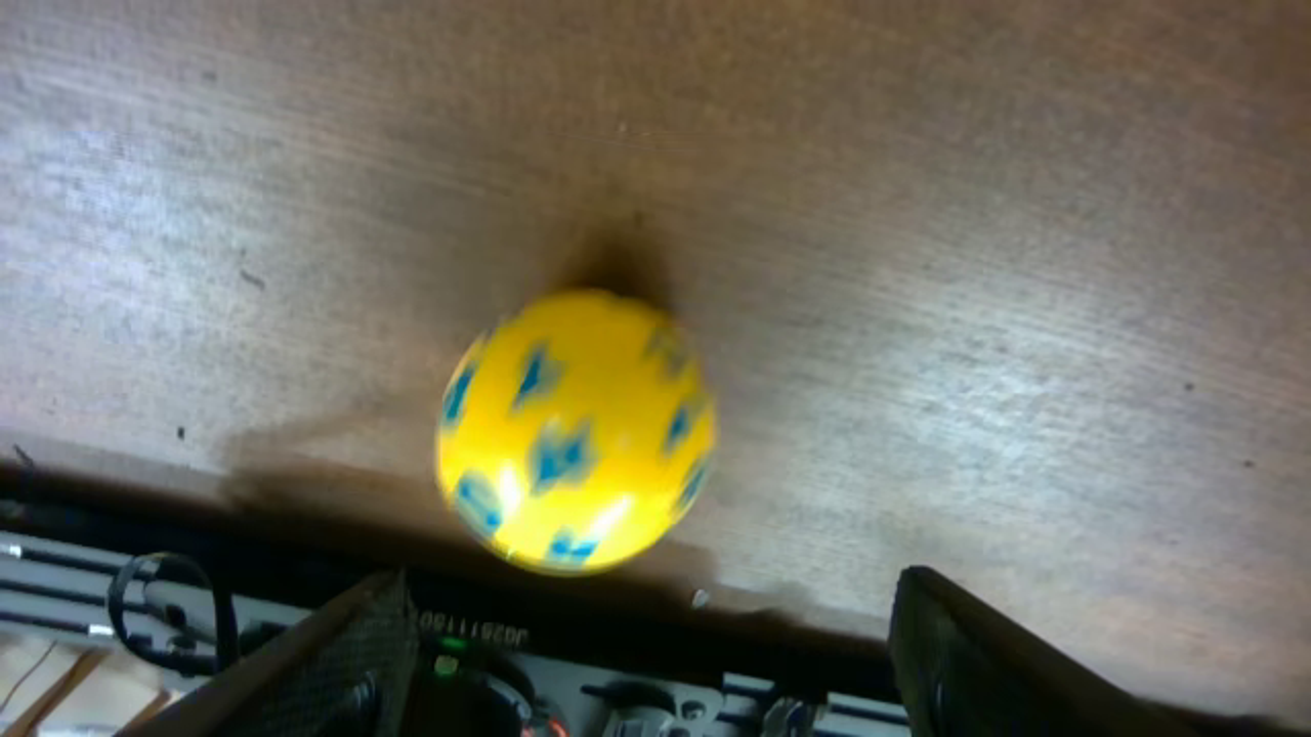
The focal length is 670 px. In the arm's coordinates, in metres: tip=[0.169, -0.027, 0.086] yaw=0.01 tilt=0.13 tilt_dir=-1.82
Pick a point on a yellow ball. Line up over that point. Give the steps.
Yellow ball: pixel (576, 430)
Going straight down, the gripper lands at: (662, 390)
Offset right in the picture: about -0.016 m
Offset up in the picture: about -0.003 m
Picture right, in the arm's axes = (cos(yaw), sin(yaw)) = (cos(0.01), sin(0.01)) = (1.000, 0.010)
Picture up, in the arm's axes = (-sin(yaw), cos(yaw)) = (-0.010, 1.000)
Move = offset right * picture right + offset up * picture up = -0.016 * (1.000, 0.010) + (-0.003) * (-0.010, 1.000) = (-0.016, -0.003) m
New position = tip + move = (0.169, -0.027) + (-0.016, -0.003) = (0.153, -0.030) m
Distance to move = sqrt((-0.016)^2 + (-0.003)^2) = 0.016 m
Lined up before moving (within 0.02 m)? 0.016 < 0.02, so yes
